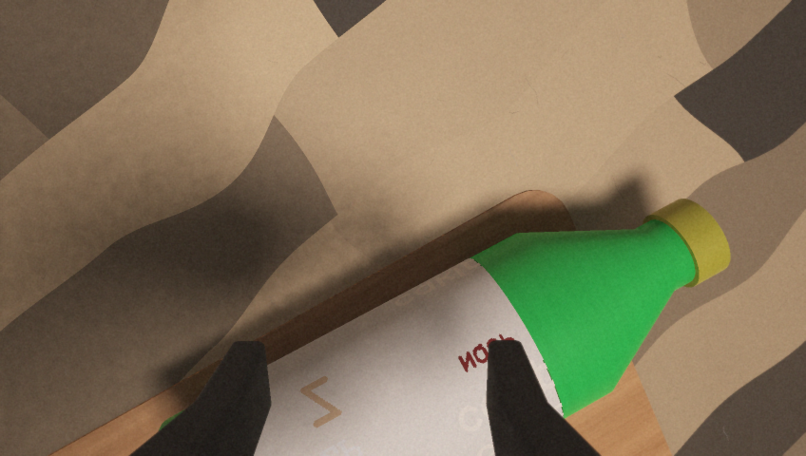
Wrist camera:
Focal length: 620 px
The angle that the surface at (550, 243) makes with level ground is 76°.
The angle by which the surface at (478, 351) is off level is 33°.
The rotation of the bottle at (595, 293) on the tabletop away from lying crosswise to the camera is 25°.
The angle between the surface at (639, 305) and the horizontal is 26°.
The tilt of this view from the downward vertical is 17°.
